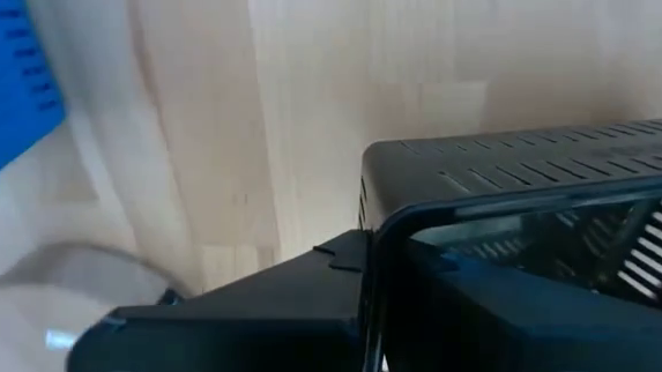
If you measured straight from the point at (349,222) to the point at (106,208) with a ruler, what would you get, in cm?
roughly 12.6 cm
Distance of the point at (513,47) from the lens, in cm?
14.0 cm from the camera.
What is the depth value of the point at (359,118), in cm?
Its depth is about 15.9 cm.
How far does the camera sit from the point at (656,225), in cm?
Close to 14.7 cm.
Is the point at (567,184) at less than 5 cm from the camera? True or false?
false
